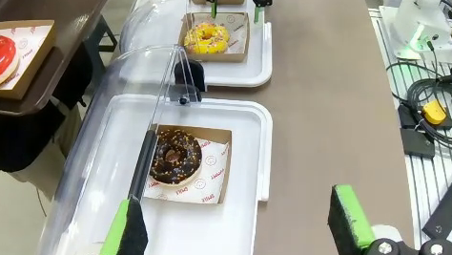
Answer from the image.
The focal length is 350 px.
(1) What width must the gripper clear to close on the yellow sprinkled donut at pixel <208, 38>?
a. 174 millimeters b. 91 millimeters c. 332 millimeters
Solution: b.
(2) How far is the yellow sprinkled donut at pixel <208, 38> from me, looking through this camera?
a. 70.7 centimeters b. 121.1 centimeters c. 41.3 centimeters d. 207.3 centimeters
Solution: a.
